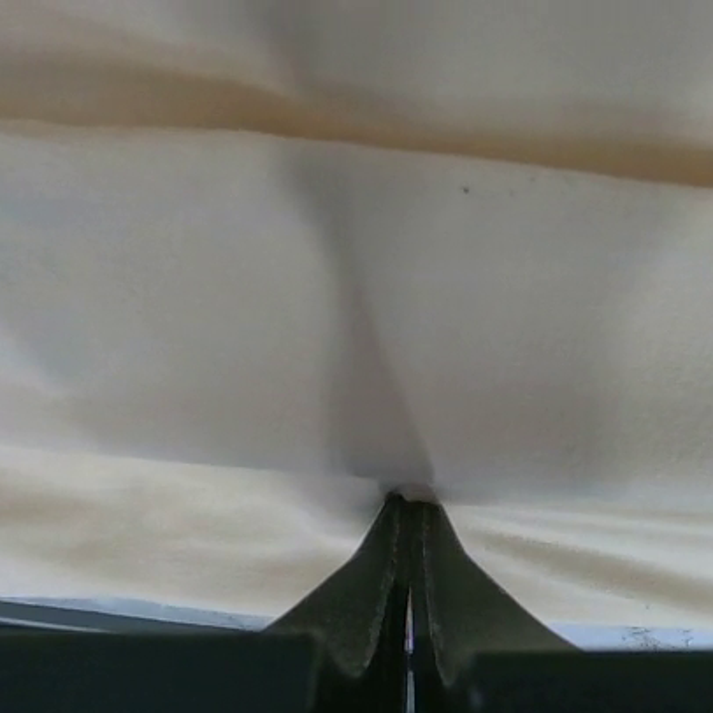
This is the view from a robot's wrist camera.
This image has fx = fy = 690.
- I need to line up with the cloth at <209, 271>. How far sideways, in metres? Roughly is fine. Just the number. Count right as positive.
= -0.03
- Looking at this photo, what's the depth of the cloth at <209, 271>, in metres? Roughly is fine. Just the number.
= 0.09
